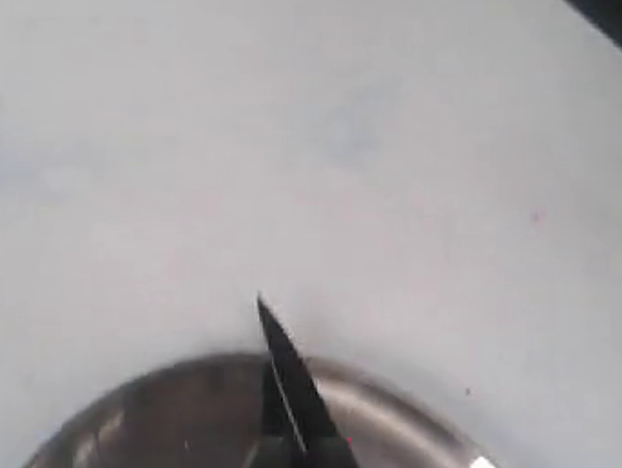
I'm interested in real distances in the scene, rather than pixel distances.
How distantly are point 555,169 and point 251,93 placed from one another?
0.221 meters

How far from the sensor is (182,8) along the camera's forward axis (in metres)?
0.587

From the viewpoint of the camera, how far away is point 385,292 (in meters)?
0.489

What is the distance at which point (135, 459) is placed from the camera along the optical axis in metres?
0.371

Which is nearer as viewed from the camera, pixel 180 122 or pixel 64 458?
pixel 64 458

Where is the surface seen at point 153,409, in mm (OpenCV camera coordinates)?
(-68, 76, 383)

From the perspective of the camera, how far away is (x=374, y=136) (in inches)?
22.59

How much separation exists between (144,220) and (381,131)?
0.188 m

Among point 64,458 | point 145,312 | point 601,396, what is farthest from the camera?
point 601,396

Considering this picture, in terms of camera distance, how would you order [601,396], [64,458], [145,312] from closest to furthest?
[64,458]
[145,312]
[601,396]

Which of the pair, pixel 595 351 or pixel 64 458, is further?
pixel 595 351

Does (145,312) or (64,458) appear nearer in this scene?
(64,458)

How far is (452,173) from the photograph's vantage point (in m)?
0.580

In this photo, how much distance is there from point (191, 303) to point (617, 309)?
10.65 inches

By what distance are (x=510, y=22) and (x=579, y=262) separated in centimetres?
25.4

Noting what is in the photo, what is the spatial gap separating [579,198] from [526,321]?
13.5 cm

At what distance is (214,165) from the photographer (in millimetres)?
505

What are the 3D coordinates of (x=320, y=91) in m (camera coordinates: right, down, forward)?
(0.006, -0.092, 0.584)

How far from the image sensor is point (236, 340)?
1.418 ft

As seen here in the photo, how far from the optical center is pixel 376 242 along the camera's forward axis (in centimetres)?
51.2

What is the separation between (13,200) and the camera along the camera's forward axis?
43.9 centimetres

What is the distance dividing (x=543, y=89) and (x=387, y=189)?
0.209 metres

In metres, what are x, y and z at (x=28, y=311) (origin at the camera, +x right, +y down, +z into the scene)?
(-0.129, 0.035, 0.403)
